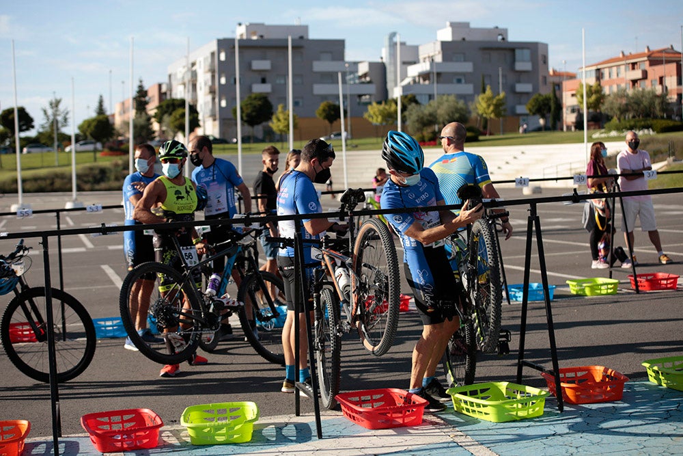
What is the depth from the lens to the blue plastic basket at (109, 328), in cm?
904.7
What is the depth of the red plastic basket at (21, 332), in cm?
777.0
